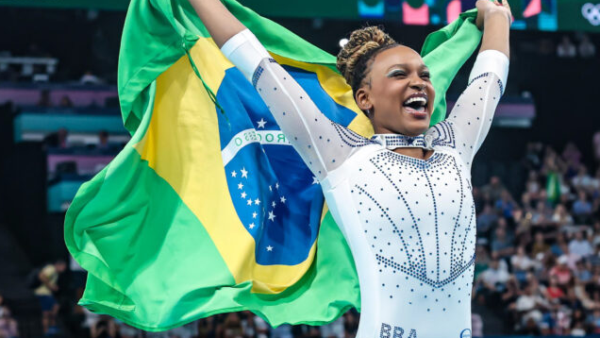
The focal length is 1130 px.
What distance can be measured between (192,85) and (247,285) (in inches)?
44.7

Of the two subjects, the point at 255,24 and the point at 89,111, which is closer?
the point at 255,24

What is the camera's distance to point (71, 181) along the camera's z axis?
1848 cm

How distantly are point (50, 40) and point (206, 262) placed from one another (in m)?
19.2

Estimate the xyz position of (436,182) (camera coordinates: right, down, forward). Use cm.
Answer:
(52, 5, 428)

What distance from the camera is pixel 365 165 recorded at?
4.29 m

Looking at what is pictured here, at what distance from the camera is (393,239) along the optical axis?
4214 mm

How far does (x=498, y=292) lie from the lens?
56.1 feet

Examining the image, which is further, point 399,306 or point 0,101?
point 0,101

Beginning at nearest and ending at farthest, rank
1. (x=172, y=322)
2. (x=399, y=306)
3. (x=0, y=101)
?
(x=399, y=306) < (x=172, y=322) < (x=0, y=101)

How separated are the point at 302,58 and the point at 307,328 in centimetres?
1052

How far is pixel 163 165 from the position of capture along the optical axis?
558 centimetres

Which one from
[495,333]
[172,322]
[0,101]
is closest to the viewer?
[172,322]

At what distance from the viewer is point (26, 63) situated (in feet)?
71.1

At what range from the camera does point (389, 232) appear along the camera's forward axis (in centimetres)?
422

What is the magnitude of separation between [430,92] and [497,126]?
19531 millimetres

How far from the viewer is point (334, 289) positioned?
5.14m

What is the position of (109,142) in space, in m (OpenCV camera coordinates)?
(-3.28, -0.47, 19.72)

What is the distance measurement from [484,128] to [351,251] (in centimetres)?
77

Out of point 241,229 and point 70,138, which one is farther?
point 70,138

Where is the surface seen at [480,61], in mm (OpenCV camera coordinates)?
(787, -466, 4889)

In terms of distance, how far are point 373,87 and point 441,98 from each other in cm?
101

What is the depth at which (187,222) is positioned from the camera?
544 centimetres
